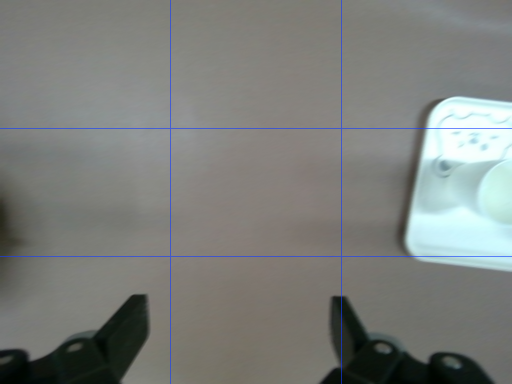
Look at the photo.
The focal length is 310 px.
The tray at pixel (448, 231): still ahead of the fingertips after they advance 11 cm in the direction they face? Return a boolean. true
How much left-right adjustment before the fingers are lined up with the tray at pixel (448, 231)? right 27.2 cm
